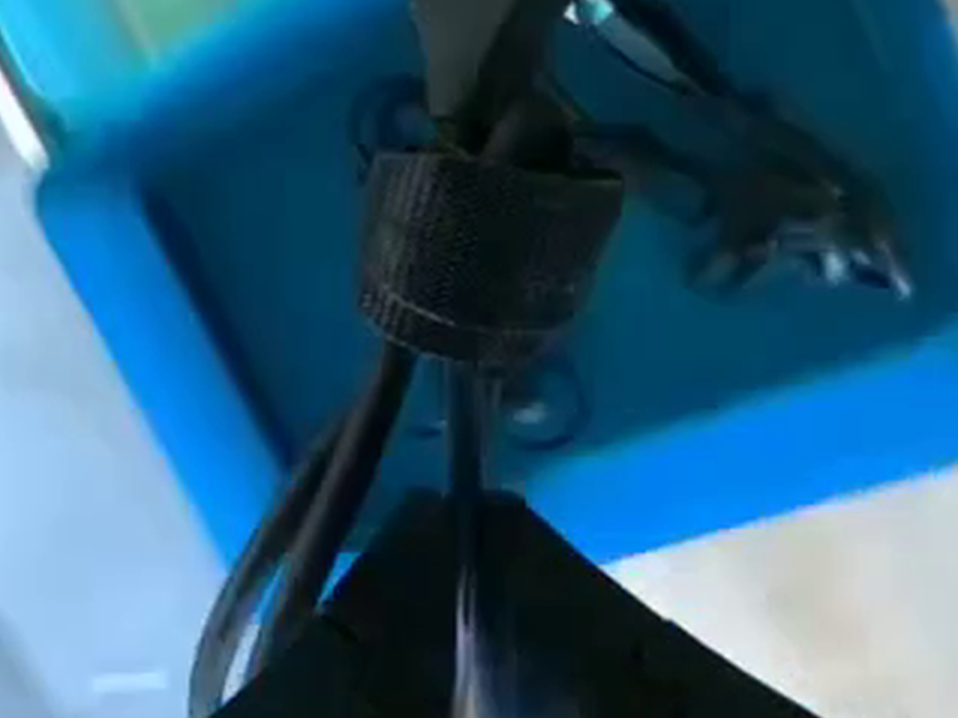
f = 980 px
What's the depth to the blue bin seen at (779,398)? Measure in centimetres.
Around 30.5 cm.
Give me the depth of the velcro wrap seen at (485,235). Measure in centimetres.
Its depth is about 7.9 cm.
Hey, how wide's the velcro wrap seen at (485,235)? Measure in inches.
Looks like 0.8 in.
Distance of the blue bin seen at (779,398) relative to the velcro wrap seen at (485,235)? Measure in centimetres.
That's roughly 25.4 cm.
